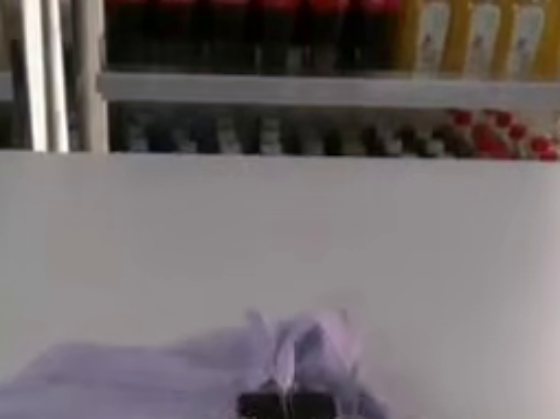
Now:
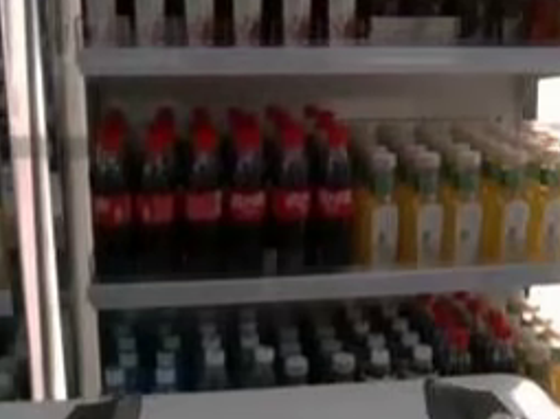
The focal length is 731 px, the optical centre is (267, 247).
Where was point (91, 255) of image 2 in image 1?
[101, 38]
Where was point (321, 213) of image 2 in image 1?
[363, 6]
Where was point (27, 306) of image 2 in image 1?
[28, 84]
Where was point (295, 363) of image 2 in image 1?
hidden
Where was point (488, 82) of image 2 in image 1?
out of view
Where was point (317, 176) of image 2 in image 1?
out of view
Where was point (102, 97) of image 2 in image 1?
out of view
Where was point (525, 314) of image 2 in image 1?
out of view
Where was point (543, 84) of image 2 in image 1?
out of view
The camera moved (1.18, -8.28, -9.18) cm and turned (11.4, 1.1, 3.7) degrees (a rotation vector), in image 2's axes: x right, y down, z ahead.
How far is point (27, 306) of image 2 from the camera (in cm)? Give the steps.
Same point in image 1: (28, 84)
Lens distortion: small
Corrected for the turn = (28, 84) rotated by (-11.4, -1.1, -3.7) degrees = (13, 247)
Parallax in y = 247 - 306 = -59 px
Pixels from centre = 247 - 247 = 0 px
Depth = (focal length * move down - pixels from centre * move ahead) / parallax = (731 * (-8.28) - 0 * (-9.18)) / (-59) = (-6052.68 - 0) / (-59) = -6052.68 / (-59) = 102.6 cm
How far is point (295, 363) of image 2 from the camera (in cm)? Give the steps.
Same point in image 1: hidden, so can't triangulate
Estimated depth: about 119.4 cm
